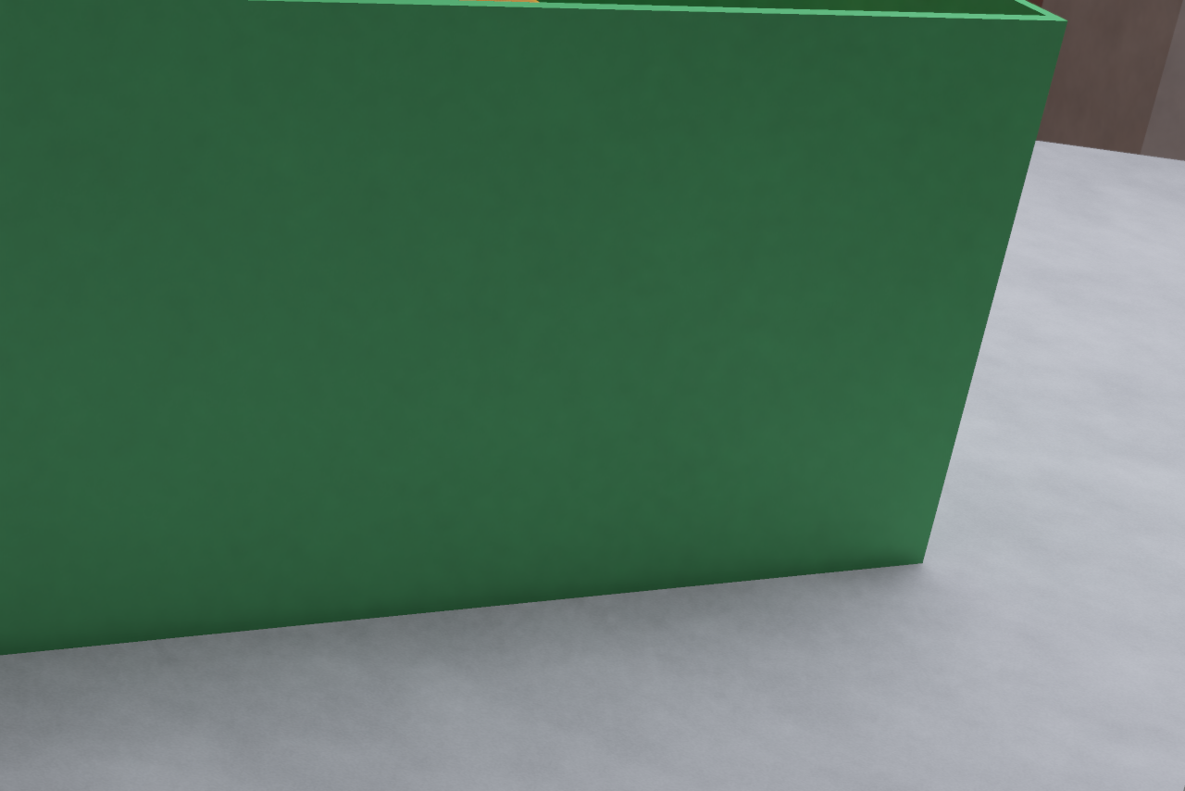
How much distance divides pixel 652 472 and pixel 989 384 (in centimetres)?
28.2

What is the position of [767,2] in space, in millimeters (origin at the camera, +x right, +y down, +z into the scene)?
(54, -121, 1136)

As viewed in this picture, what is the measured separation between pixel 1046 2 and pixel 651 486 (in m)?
3.318

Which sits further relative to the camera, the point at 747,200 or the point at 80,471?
the point at 747,200

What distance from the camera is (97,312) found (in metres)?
0.883

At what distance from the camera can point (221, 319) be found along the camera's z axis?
90.6 cm

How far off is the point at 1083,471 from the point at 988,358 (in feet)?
0.327

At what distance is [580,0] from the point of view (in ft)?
3.970

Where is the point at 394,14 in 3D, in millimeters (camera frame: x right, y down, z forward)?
(-48, -93, 900)

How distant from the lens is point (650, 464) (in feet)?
3.329

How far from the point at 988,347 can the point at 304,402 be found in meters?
0.433

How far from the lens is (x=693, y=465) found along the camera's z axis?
102.5cm

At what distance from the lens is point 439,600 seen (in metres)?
0.988

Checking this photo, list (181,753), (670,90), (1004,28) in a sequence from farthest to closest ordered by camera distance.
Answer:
(1004,28), (670,90), (181,753)

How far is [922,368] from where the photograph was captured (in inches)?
41.91

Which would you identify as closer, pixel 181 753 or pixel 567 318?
pixel 181 753

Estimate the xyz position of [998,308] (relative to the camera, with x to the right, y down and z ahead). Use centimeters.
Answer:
(14.9, -3.2, 135.4)

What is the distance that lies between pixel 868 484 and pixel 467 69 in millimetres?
216

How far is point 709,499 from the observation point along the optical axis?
1.034 metres

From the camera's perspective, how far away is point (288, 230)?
0.907 meters

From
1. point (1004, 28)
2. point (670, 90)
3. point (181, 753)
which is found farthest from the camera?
point (1004, 28)

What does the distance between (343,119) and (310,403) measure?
0.251 ft

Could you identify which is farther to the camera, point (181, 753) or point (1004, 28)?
point (1004, 28)
